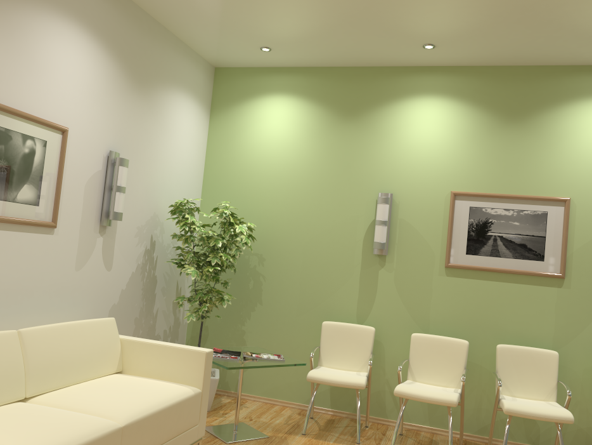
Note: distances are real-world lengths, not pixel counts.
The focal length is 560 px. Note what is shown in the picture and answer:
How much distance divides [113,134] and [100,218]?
0.66 metres

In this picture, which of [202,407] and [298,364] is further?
[298,364]

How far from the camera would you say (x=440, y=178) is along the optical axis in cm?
518

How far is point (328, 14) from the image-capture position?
14.4 ft

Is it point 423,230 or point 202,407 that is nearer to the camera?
point 202,407

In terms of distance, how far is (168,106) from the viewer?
5136 millimetres

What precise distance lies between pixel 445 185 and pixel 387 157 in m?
0.60

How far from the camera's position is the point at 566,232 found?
15.8 feet

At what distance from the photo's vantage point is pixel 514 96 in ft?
16.6

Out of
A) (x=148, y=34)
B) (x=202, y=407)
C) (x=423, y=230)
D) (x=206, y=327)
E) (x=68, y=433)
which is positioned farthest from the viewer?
(x=206, y=327)

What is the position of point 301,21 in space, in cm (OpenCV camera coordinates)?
(4, -163, 457)

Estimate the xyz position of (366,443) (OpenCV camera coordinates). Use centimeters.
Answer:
(57, 179, 455)

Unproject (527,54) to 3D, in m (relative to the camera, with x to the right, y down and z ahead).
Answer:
(1.98, -1.43, 4.80)

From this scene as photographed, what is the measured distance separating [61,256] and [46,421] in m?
1.44

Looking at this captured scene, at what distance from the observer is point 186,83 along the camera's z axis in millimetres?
5419

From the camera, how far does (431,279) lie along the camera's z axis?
5.13 metres

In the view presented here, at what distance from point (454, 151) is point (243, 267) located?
233 centimetres

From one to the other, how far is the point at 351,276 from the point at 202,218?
66.2 inches

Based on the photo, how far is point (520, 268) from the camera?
491 centimetres

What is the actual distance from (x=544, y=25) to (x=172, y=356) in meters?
3.65

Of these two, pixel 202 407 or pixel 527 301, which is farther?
pixel 527 301

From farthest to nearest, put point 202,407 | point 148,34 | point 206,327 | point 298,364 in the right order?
point 206,327 → point 148,34 → point 298,364 → point 202,407

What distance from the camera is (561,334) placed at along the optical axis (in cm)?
477
